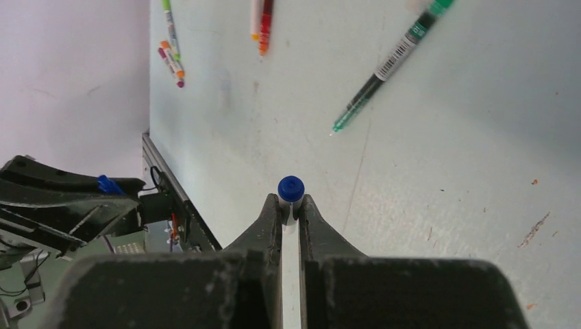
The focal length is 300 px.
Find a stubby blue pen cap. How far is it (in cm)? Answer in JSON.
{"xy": [291, 186], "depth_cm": 12.5}
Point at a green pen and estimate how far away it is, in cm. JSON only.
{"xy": [380, 77], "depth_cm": 19.8}
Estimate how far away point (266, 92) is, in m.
0.323
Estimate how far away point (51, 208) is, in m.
0.283
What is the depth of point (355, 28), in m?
0.221
